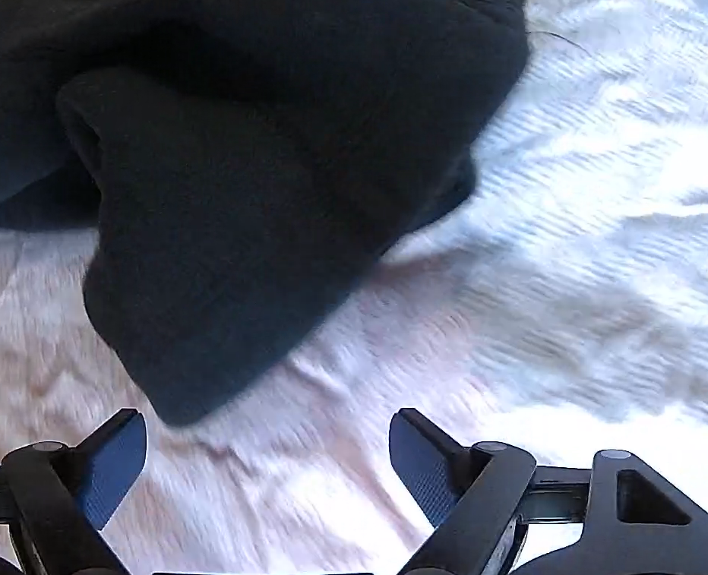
Q1. Can you tell how far the point at (415, 92) is from the camera? Tell me briefly.
A1. Roughly 21.3 centimetres from the viewpoint.

Q2. Can you tell how far the point at (234, 207) is from the camera? Tell me briefly.
A2. Roughly 19.8 centimetres from the viewpoint.

Q3. Can you tell how far the point at (134, 256) is from the camera? Tell me briefly.
A3. Roughly 18.9 centimetres from the viewpoint.

Q4. Can you tell how far the point at (358, 143) is from the camera? Tell me briefly.
A4. Roughly 21.1 centimetres from the viewpoint.

Q5. Can you tell how far the point at (358, 197) is from the camera? Tell me briefly.
A5. Roughly 20.9 centimetres from the viewpoint.

Q6. Can you tell how far the point at (326, 146) is from the camera? Tell me briefly.
A6. Roughly 21.1 centimetres from the viewpoint.

Q7. So how far away from us is the point at (163, 284) in this picture? Tell me briefly.
A7. It's about 18.9 centimetres away.

